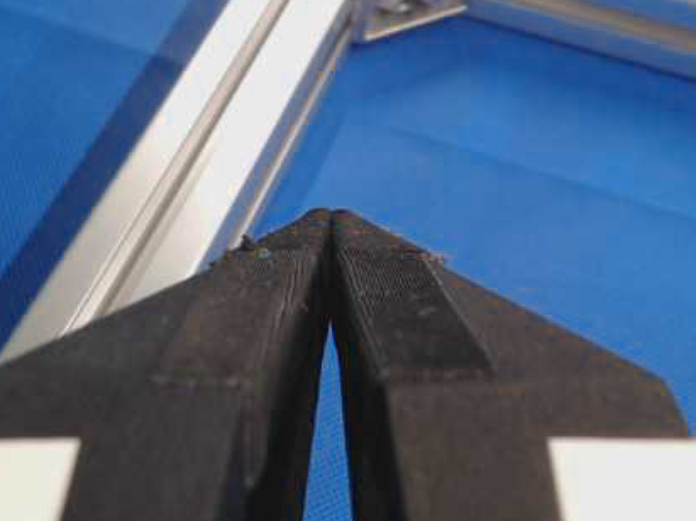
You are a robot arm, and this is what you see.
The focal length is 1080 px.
1. Estimate the camera's range to the surface at (77, 141). Give it in inches.
Looks like 11.4 inches.
2. Which of the surface at (353, 261) and the surface at (600, 305) is at the greater distance from the camera?
The surface at (600, 305) lies farther out.
3. the surface at (153, 75) further from lens than the surface at (270, 313)
(Y/N)
Y
4. Where along the depth axis is the surface at (637, 384), counting from the camera? Give it in inches.
It's 3.1 inches away.
